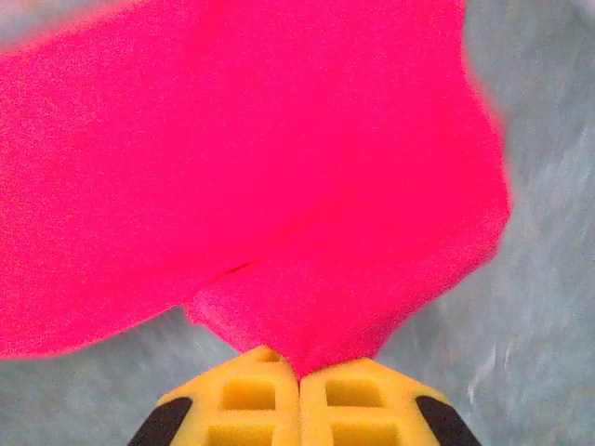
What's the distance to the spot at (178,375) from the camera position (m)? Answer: approximately 0.340 m
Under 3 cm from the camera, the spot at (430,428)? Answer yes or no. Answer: no
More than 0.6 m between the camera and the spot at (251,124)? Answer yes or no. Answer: no
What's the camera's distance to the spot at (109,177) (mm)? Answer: approximately 311 mm
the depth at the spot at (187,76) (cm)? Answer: approximately 32.0 cm
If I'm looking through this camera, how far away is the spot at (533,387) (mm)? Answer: approximately 257 mm
